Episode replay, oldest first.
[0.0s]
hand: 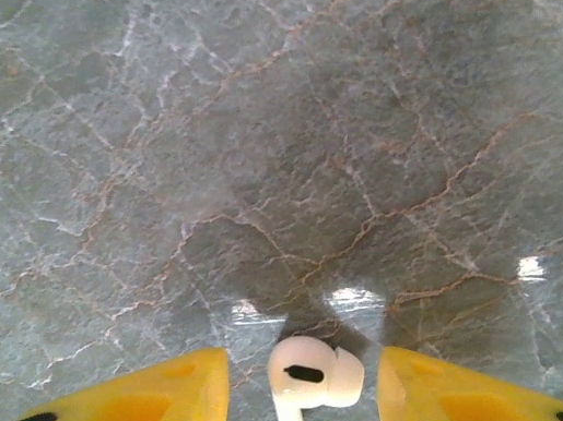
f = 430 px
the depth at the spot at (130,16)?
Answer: 8.8 cm
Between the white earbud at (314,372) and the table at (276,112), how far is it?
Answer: 5.8 cm
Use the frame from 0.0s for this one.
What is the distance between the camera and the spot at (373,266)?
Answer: 9.2 cm
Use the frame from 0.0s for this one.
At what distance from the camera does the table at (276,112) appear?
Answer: 8.6 cm
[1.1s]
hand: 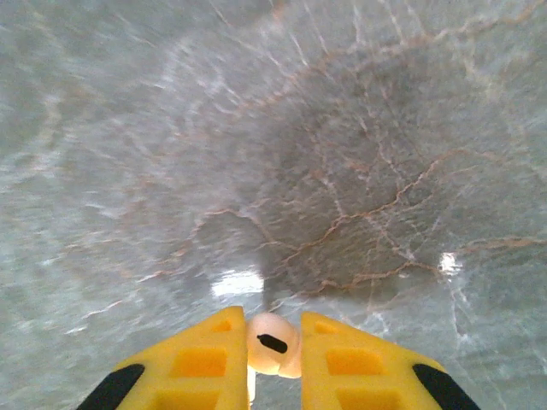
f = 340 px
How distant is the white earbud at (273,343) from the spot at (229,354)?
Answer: 2.5 cm
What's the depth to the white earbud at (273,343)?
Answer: 9.1 cm
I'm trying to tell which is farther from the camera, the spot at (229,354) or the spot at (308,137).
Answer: the spot at (308,137)
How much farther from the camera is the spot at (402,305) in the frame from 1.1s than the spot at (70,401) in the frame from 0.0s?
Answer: 3.0 cm
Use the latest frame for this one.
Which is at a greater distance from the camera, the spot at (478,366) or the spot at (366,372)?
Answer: the spot at (478,366)
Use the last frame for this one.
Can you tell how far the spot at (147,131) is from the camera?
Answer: 10.0 cm
